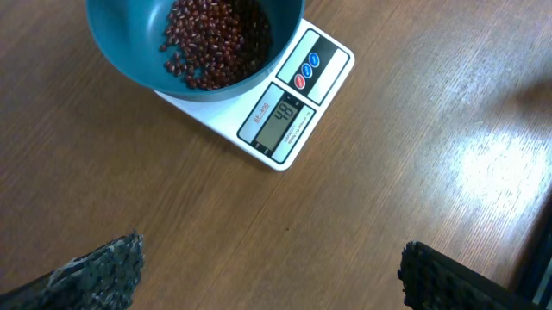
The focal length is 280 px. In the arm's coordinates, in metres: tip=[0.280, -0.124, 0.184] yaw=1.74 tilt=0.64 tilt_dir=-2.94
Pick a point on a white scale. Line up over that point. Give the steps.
White scale: pixel (267, 120)
Spot straight below the gripper: (279, 222)
Offset right in the picture ≈ -0.012 m
Offset up in the picture ≈ 0.101 m
Picture right, in the arm's axes = (cos(yaw), sin(yaw)) = (cos(1.74), sin(1.74)) = (-0.168, 0.986)
Picture up, in the arm's axes = (-sin(yaw), cos(yaw)) = (-0.986, -0.168)
Move = offset right × picture right + offset up × picture up = -0.012 × (-0.168, 0.986) + 0.101 × (-0.986, -0.168) = (-0.098, -0.029) m
Goal = tip + move = (0.280, -0.124) + (-0.098, -0.029) = (0.182, -0.153) m
Length of the move = √((-0.098)² + (-0.029)²) = 0.102 m
Already lined up (within 0.02 m)? 0.102 ≥ 0.02, so no
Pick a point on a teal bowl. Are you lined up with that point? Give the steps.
Teal bowl: pixel (127, 21)
Spot straight below the gripper: (279, 222)
Offset right in the picture ≈ -0.138 m
Offset up in the picture ≈ 0.178 m
Picture right, in the arm's axes = (cos(yaw), sin(yaw)) = (cos(1.74), sin(1.74)) = (-0.168, 0.986)
Picture up, in the arm's axes = (-sin(yaw), cos(yaw)) = (-0.986, -0.168)
Move = offset right × picture right + offset up × picture up = -0.138 × (-0.168, 0.986) + 0.178 × (-0.986, -0.168) = (-0.152, -0.166) m
Goal = tip + move = (0.280, -0.124) + (-0.152, -0.166) = (0.128, -0.290) m
Length of the move = √((-0.152)² + (-0.166)²) = 0.225 m
Lined up (within 0.02 m)? 0.225 ≥ 0.02, so no
